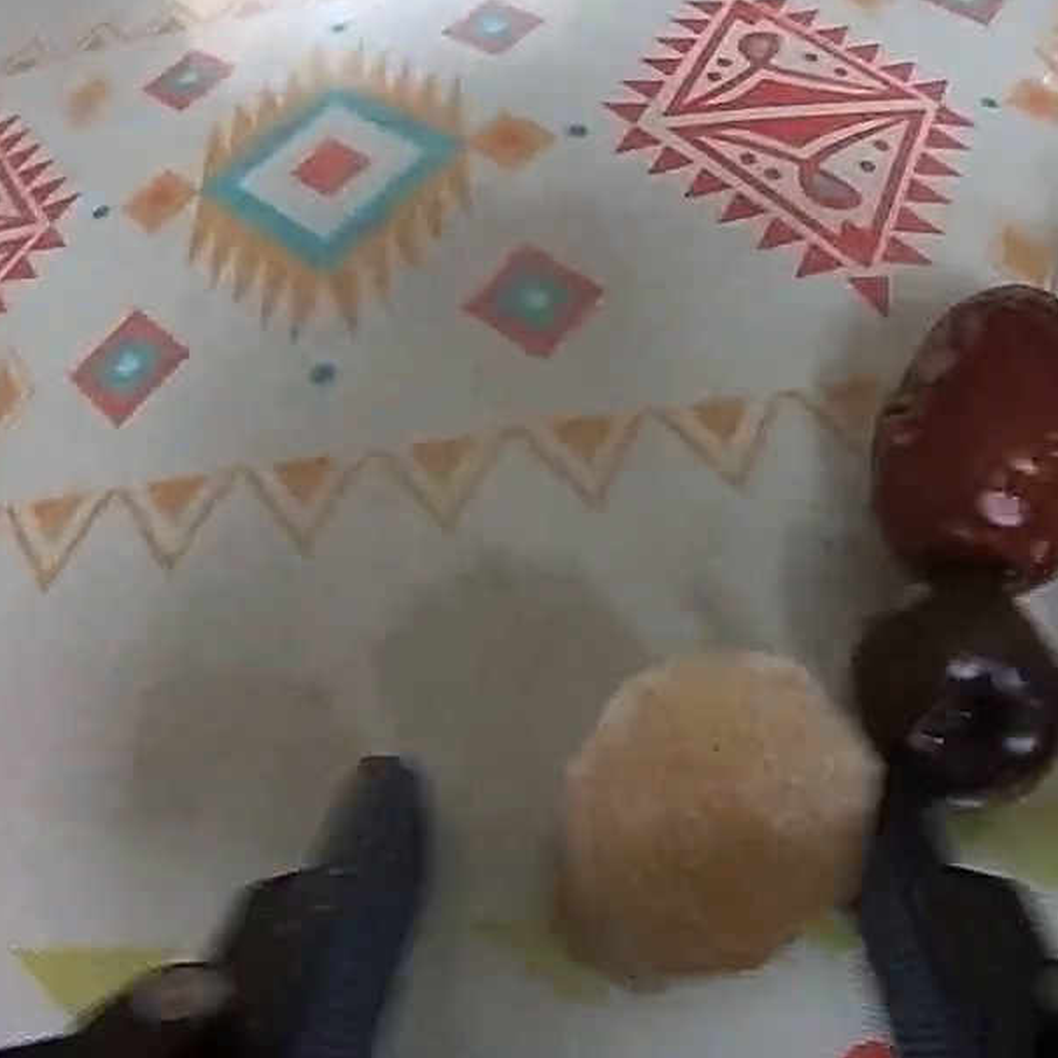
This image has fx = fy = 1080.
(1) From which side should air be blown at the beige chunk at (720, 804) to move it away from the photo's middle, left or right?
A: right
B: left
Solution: B
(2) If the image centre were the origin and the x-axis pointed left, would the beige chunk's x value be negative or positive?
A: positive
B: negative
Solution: B
